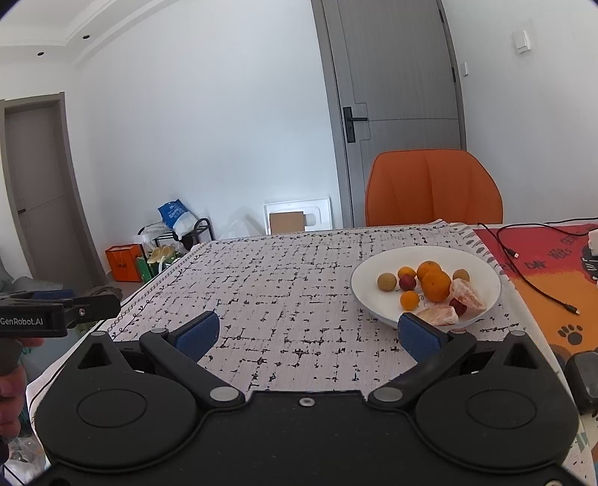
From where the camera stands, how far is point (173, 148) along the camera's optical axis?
189.7 cm

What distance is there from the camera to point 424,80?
1436 mm

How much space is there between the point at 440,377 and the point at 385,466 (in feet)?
0.111

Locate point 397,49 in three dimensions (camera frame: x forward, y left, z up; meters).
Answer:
(1.384, -0.578, 1.259)

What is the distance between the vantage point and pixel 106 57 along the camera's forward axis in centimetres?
160.5

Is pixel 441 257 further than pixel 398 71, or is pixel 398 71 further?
pixel 398 71

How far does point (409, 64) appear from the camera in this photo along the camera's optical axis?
4.629ft

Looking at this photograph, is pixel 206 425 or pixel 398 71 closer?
pixel 206 425

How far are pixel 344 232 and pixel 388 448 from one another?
0.609 metres

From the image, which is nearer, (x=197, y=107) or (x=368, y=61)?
(x=368, y=61)

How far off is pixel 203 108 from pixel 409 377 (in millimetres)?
2119

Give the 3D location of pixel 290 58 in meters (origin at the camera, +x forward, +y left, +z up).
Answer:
(1.526, 0.111, 1.231)

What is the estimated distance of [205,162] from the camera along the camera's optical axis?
1909 mm

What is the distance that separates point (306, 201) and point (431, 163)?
3.664ft

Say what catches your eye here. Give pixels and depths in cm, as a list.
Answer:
- white bowl [482,277]: 33.0 cm
- orange chair [434,187]: 85.0 cm
- brown round fruit [386,280]: 38.0 cm

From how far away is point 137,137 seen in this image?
1893 millimetres

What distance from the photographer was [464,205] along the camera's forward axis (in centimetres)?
81.3

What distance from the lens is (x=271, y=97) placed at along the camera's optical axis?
5.429ft
